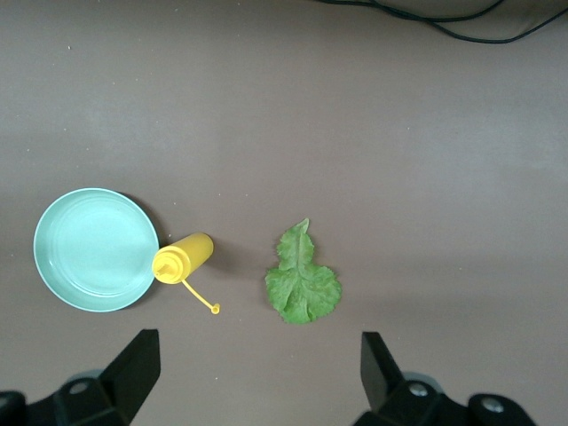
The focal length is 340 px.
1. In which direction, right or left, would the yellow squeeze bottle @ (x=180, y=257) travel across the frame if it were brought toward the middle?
right
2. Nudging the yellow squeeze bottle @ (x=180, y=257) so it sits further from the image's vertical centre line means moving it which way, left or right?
left
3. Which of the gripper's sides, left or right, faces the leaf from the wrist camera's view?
right
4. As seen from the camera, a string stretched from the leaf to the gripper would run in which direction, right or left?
left
